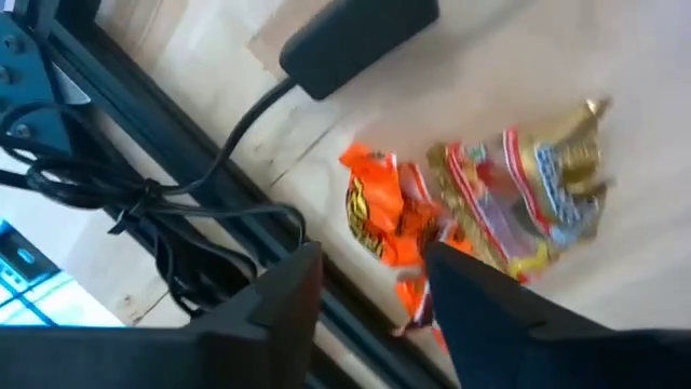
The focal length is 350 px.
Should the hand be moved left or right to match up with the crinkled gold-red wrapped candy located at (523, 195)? Looks like right.
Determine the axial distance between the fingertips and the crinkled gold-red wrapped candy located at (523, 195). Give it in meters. The crinkled gold-red wrapped candy located at (523, 195) is 0.037 meters ahead.
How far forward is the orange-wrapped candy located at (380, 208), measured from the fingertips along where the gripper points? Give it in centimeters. About 4.1 centimeters.
